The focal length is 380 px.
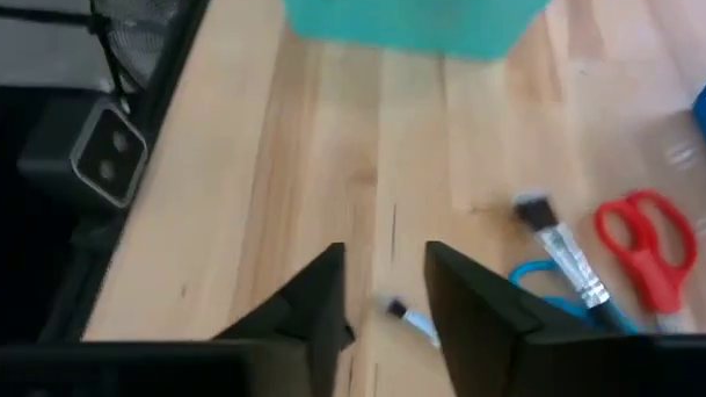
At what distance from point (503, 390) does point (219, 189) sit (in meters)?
0.20

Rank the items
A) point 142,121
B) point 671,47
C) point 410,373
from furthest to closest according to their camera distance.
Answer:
1. point 671,47
2. point 142,121
3. point 410,373

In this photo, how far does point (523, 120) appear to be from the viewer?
0.26 metres

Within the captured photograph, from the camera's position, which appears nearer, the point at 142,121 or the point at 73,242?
the point at 73,242

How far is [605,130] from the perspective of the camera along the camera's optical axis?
25.9cm

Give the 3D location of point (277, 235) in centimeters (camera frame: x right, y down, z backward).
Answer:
(-4.2, 2.1, -21.6)

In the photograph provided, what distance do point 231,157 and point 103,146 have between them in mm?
68

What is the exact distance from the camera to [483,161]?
0.24 m

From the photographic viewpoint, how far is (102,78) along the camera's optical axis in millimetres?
1307

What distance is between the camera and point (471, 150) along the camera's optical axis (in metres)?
0.25

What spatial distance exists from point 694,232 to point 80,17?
1872 mm

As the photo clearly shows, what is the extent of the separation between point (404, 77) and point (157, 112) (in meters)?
0.17

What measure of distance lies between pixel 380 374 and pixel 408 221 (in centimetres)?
8.4

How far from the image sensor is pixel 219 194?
0.23m

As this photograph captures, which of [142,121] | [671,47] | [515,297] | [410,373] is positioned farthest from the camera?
[671,47]

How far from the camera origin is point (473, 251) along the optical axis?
216mm

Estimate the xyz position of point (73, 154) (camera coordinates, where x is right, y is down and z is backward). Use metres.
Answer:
(-0.127, -0.020, -0.173)

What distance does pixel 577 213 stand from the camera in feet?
0.75

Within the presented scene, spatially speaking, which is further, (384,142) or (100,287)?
(384,142)

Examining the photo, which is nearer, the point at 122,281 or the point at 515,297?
the point at 515,297

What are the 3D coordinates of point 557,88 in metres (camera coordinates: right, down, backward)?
(0.149, -0.080, -0.275)

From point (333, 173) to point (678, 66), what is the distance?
0.935 ft

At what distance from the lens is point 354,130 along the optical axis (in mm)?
250
